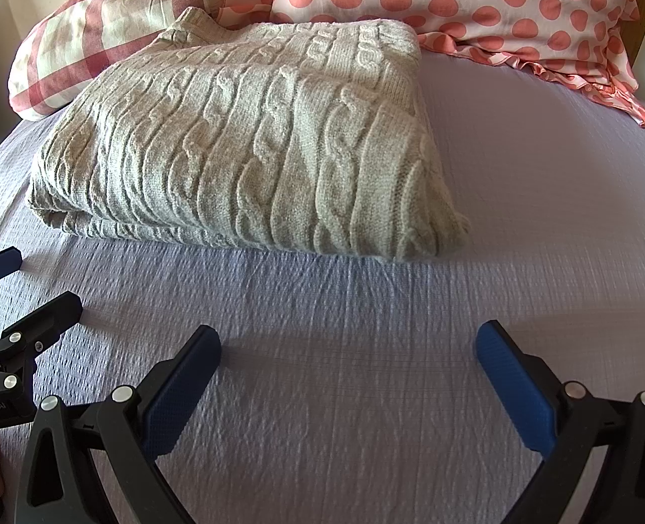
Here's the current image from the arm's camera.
- the sheet at <574, 213> z distance from camera: 134 millimetres
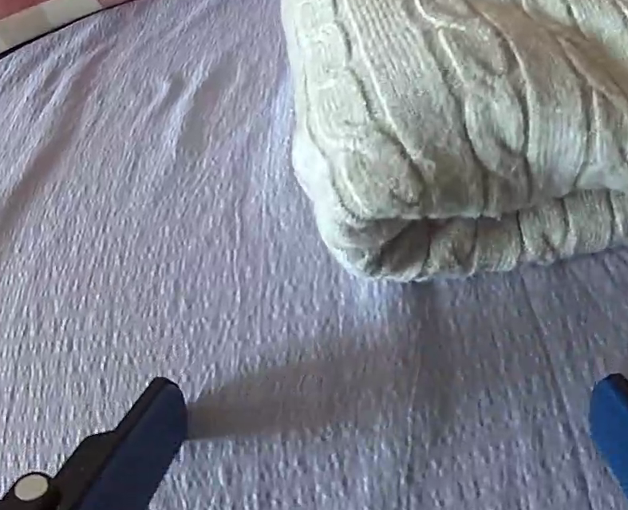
- the bed at <89, 222> z distance from camera: 160 millimetres
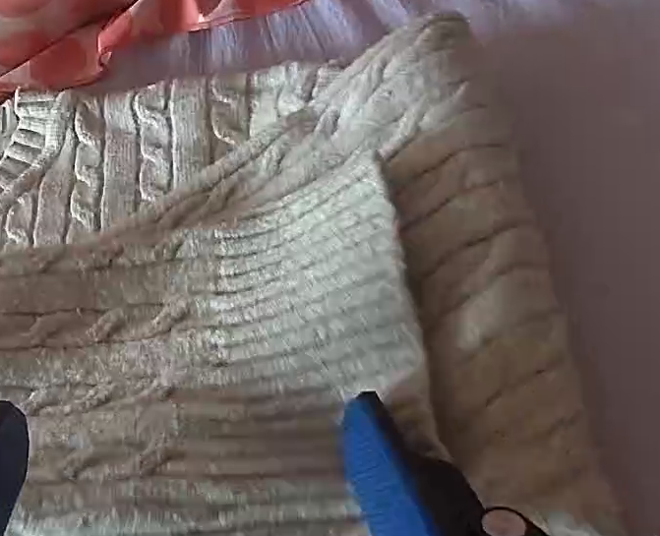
- the top sleeve at <286, 293> z distance from camera: 149 millimetres
